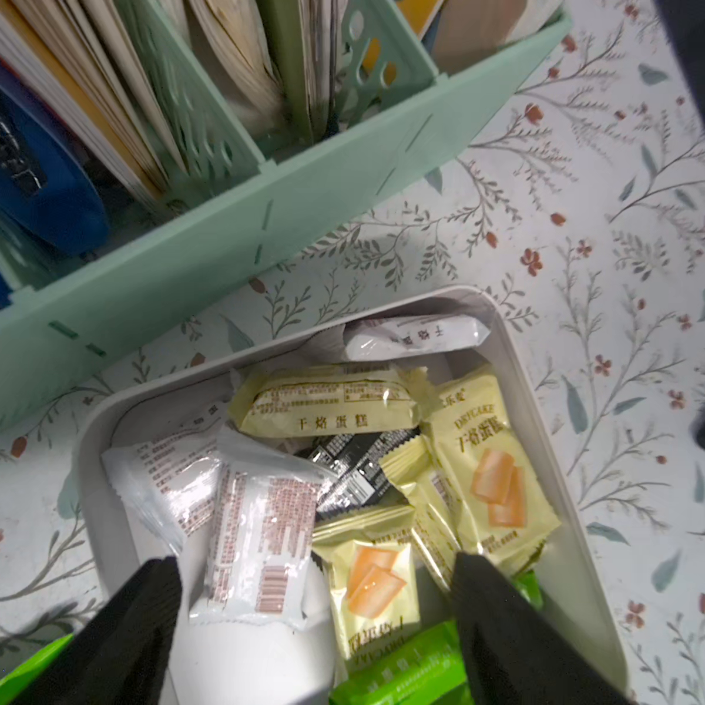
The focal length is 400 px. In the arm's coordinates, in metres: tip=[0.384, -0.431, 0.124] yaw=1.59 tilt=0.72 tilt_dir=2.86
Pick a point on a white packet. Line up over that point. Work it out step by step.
White packet: at (259, 549)
Going straight down, the gripper lands at: (264, 518)
Gap right in the picture ≈ 0.000 m
Gap up in the picture ≈ -0.013 m
Picture right, in the arm's axes = (cos(yaw), sin(yaw)) = (cos(1.59), sin(1.59)) = (-0.019, 1.000)
Picture up, in the arm's axes = (-sin(yaw), cos(yaw)) = (-1.000, -0.019)
Move = gap right · picture right + gap up · picture up = 0.000 · (-0.019, 1.000) + (-0.013) · (-1.000, -0.019) = (0.013, 0.000) m
New position = tip + move = (0.384, -0.431) + (0.013, 0.000) = (0.397, -0.431) m
Distance to move = √(0.013² + 0.000²) = 0.013 m
Already lined up (within 0.02 m)? 0.013 < 0.02, so yes
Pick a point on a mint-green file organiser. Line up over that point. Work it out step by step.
Mint-green file organiser: at (174, 261)
Going straight down, the gripper lands at: (264, 518)
Gap right in the picture ≈ -0.038 m
Gap up in the picture ≈ 0.086 m
Picture right, in the arm's axes = (cos(yaw), sin(yaw)) = (cos(1.59), sin(1.59)) = (-0.019, 1.000)
Picture up, in the arm's axes = (-sin(yaw), cos(yaw)) = (-1.000, -0.019)
Move = gap right · picture right + gap up · picture up = -0.038 · (-0.019, 1.000) + 0.086 · (-1.000, -0.019) = (-0.085, -0.040) m
New position = tip + move = (0.384, -0.431) + (-0.085, -0.040) = (0.299, -0.471) m
Distance to move = √((-0.085)² + (-0.040)²) = 0.094 m
Already lined up (within 0.02 m)? 0.094 ≥ 0.02, so no
